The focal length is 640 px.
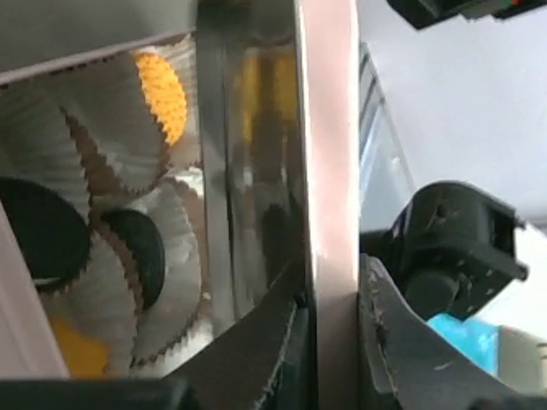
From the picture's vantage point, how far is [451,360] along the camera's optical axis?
0.085 m

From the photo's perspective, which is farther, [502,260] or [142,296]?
[502,260]

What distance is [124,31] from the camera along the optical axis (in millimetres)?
336

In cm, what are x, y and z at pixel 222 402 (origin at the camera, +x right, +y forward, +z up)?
(-0.5, 7.2, -2.2)

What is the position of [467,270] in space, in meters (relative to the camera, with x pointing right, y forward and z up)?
(0.126, 0.406, -0.042)

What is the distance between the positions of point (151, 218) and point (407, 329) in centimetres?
21.3

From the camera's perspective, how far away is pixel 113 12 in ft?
1.080

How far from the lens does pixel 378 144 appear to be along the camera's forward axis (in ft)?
2.327

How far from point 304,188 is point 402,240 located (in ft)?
1.074

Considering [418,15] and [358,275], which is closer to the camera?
[358,275]

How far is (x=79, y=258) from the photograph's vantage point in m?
0.236

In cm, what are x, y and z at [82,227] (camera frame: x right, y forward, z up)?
(-6.9, 24.0, -0.8)

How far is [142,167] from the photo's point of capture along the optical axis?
0.284m

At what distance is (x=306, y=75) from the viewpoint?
11.0 cm

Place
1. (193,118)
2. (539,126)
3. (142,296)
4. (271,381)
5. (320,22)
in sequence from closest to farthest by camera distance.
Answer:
(271,381)
(320,22)
(142,296)
(193,118)
(539,126)

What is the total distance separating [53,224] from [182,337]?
8.9 cm

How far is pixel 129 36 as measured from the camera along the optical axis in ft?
1.114

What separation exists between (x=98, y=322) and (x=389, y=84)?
55.7cm

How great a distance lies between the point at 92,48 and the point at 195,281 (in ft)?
0.401

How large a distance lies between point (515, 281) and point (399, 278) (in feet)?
0.248

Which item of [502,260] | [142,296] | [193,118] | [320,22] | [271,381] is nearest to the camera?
[271,381]

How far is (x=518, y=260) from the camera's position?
0.411 m

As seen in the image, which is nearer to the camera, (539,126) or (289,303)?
(289,303)
